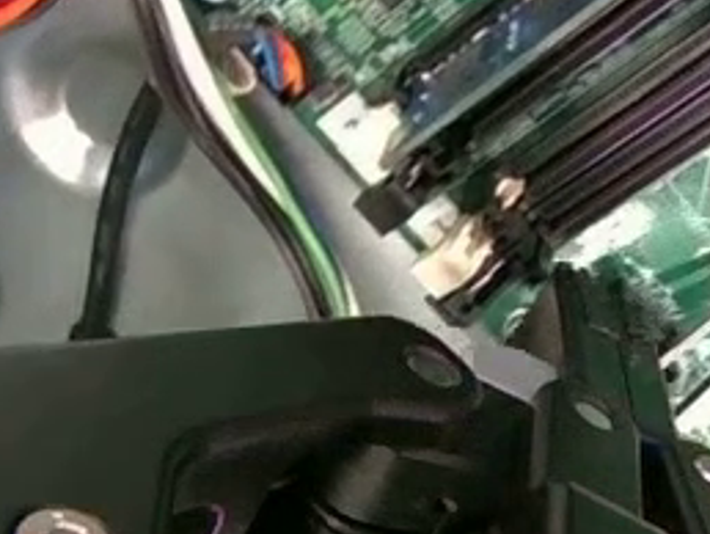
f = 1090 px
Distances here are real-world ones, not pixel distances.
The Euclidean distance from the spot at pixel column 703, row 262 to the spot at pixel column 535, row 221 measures 3cm.
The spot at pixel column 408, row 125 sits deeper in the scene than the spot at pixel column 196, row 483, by 5cm.
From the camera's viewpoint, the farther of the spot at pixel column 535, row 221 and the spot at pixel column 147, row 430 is the spot at pixel column 535, row 221.
